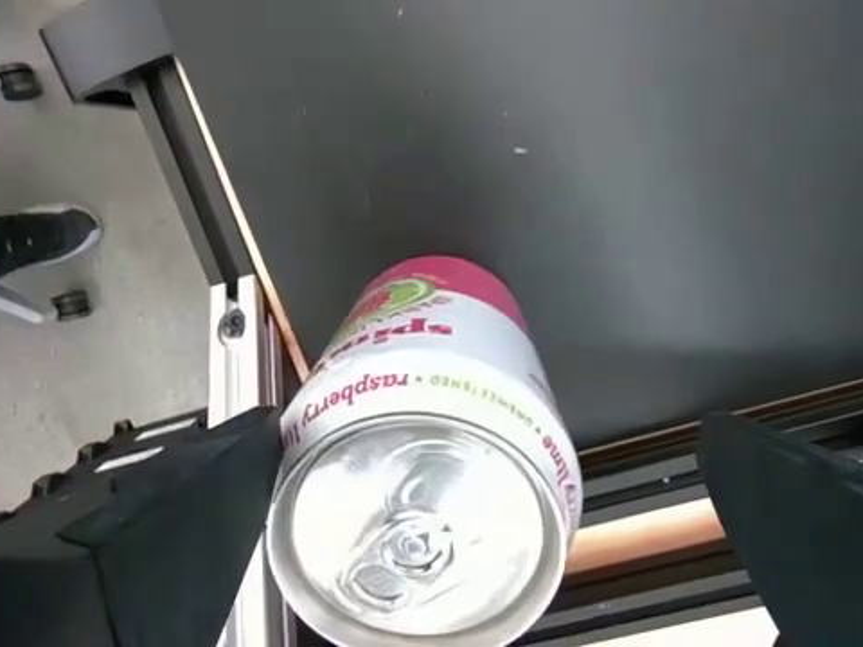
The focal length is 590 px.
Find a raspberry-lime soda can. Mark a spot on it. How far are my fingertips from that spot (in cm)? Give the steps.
Where the fingertips would meet: at (494, 425), depth ≈ 10.9 cm
Raspberry-lime soda can: at (428, 504), depth ≈ 10.5 cm
Forward = object depth − fingertip depth = 10.5 − 10.9 = -0.4 cm
Right of the fingertips ≈ -1.2 cm
Down from the fingertips ≈ 1.4 cm
Total distance = √(forward² + right² + down²) = √((-0.4)² + (-1.2)² + 1.4²) = 1.9 cm
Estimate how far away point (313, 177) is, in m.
0.22
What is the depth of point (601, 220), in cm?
21.4
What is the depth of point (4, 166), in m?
0.99
